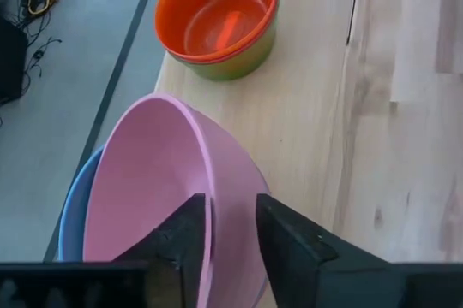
Straight-line range from the fingertips to the round pink plastic bowl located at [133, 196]: 5 inches.
